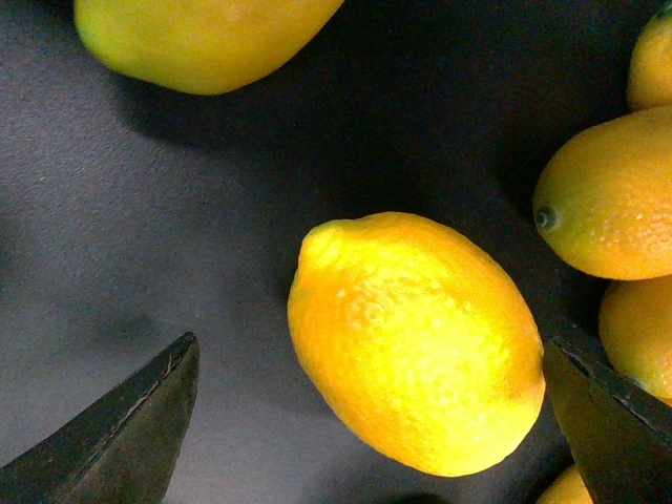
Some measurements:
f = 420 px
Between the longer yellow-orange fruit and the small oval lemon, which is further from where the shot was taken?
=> longer yellow-orange fruit
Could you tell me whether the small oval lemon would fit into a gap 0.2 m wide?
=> yes
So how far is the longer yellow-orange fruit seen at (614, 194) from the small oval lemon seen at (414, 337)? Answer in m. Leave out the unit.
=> 0.090
